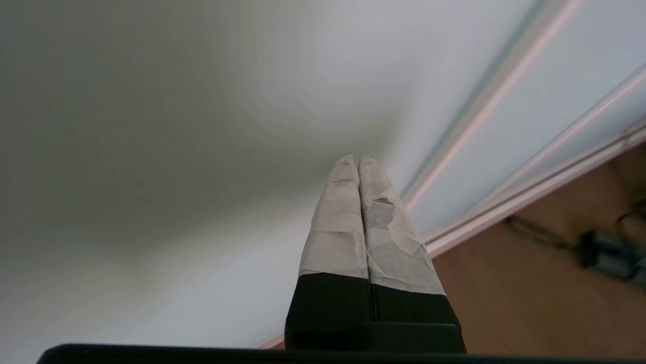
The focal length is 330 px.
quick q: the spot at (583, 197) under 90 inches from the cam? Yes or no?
Yes

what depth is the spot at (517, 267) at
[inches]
33.0 inches

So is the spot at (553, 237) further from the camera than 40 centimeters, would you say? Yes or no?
Yes

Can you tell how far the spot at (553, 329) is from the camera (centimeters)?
77.9 centimeters

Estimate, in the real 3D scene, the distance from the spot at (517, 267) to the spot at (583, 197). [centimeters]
32.0 centimeters

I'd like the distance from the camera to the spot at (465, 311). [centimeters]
77.8 centimeters

